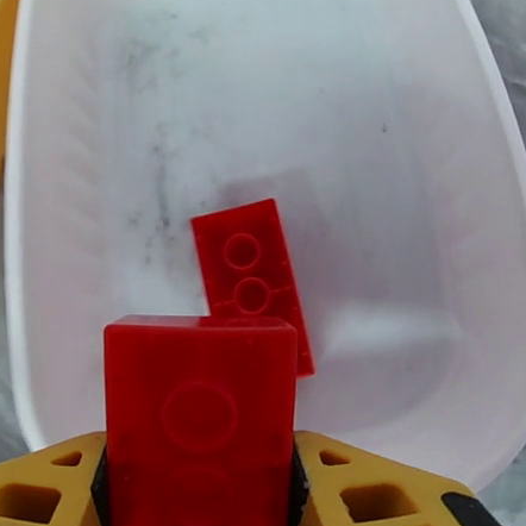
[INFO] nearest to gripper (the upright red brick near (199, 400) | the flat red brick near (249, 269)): upright red brick
